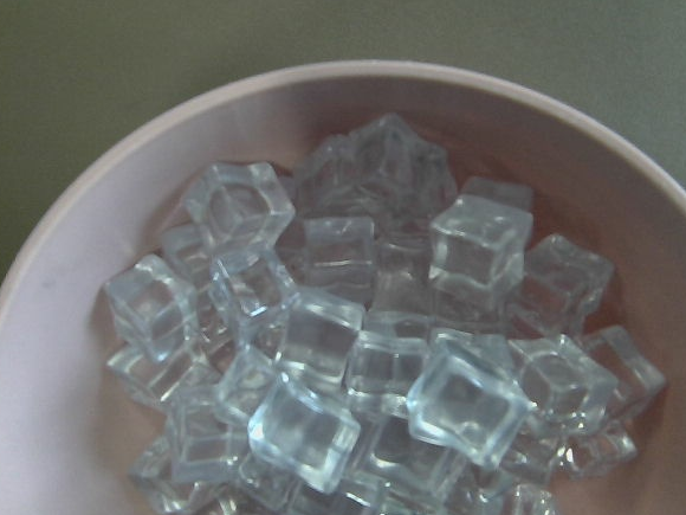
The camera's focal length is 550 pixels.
whats closer to the camera the surface at (473, 423) or the surface at (11, 123)
surface at (473, 423)
Quick one: depth of the surface at (515, 475), in mm? Digits only.
170
Find the distance between the surface at (515, 475) and the surface at (309, 362). Give it in mm. Digits only.
74
Say how far the surface at (11, 123) is from the surface at (473, 423). Give it in mm. Digits only.
219
